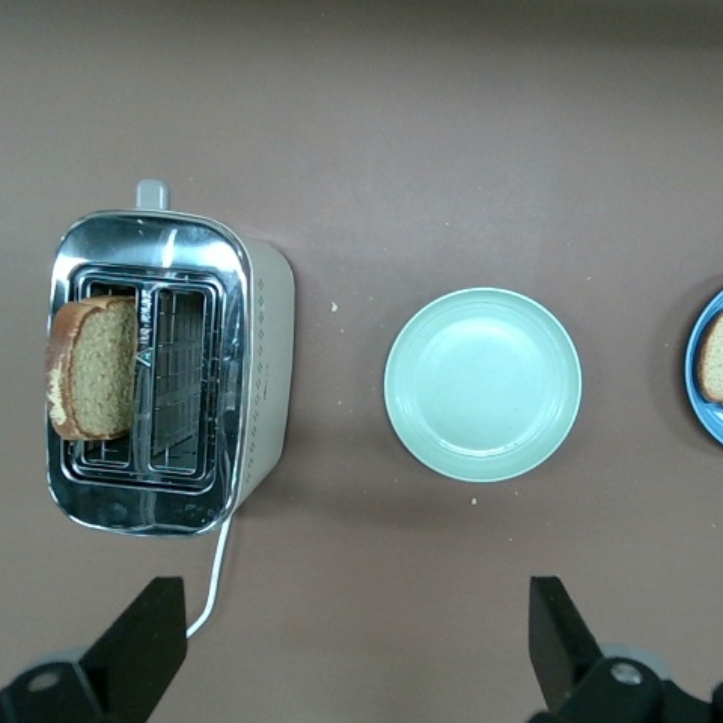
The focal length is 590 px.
Cropping away the half of the image with the toaster, which half would be kept, right or left?
Right
Which side edge, left or right, could the toaster reach only after the longer sideways trip?
Right
